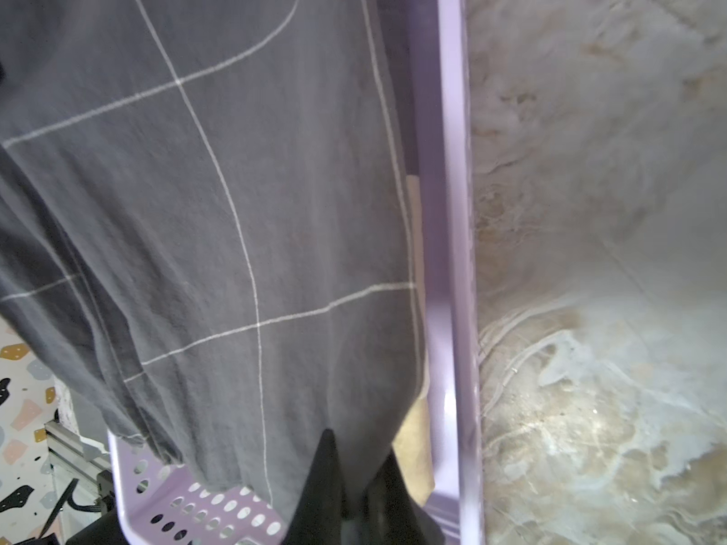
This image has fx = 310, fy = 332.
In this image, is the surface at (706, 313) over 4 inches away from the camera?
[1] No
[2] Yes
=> [2]
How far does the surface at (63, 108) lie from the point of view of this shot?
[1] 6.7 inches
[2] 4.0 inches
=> [2]
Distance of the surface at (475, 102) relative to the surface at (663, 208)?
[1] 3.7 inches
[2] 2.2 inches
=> [1]
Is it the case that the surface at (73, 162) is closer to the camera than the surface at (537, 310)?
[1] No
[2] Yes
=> [2]
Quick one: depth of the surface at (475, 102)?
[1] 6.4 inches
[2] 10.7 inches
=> [1]
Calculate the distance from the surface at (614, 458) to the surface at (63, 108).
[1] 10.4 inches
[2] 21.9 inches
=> [1]
